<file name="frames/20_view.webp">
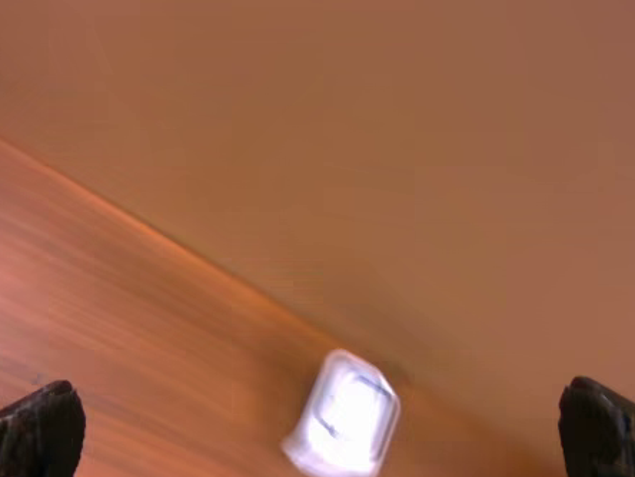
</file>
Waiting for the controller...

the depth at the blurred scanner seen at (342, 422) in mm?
Roughly 536 mm

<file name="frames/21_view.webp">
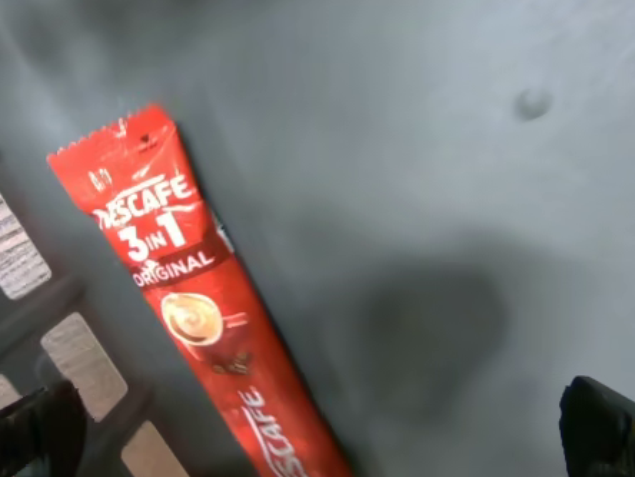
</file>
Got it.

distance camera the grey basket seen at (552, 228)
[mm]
Roughly 117 mm

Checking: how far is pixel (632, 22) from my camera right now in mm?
Roughly 97 mm

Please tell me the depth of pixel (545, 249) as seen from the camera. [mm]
Roughly 119 mm

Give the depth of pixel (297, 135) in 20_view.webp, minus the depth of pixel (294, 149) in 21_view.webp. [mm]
351 mm

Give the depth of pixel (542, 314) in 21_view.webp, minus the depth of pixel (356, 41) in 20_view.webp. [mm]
-267 mm

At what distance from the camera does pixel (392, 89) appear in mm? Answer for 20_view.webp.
Roughly 414 mm

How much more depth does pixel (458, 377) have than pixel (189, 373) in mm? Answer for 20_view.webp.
Roughly 127 mm

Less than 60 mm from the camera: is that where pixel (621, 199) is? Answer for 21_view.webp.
No

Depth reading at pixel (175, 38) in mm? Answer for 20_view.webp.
Roughly 434 mm

